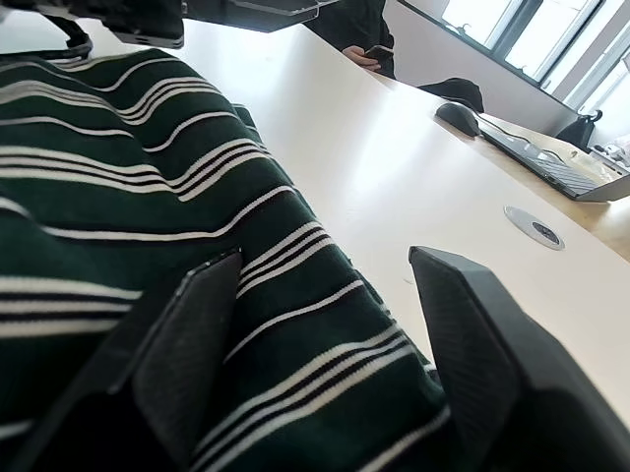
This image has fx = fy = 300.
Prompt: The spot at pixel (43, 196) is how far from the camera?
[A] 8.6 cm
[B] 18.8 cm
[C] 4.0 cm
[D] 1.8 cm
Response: [A] 8.6 cm

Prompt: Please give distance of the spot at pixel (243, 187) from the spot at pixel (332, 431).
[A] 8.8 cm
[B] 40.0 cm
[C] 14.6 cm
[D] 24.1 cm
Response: [A] 8.8 cm

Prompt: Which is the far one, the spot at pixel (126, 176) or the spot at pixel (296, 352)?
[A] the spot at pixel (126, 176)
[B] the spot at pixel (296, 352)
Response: [A] the spot at pixel (126, 176)

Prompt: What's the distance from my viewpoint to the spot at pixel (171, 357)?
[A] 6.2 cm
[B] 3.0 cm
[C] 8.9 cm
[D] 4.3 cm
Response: [A] 6.2 cm

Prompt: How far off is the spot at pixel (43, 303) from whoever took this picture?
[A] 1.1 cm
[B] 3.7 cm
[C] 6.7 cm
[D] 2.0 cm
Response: [C] 6.7 cm

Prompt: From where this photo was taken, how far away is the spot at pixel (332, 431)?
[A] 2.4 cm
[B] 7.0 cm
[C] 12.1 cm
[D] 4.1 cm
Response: [B] 7.0 cm

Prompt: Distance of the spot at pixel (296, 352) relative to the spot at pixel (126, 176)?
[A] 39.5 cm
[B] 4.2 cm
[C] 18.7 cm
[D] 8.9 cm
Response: [D] 8.9 cm

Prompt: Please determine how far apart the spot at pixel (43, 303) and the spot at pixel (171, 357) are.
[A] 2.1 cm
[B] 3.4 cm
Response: [B] 3.4 cm

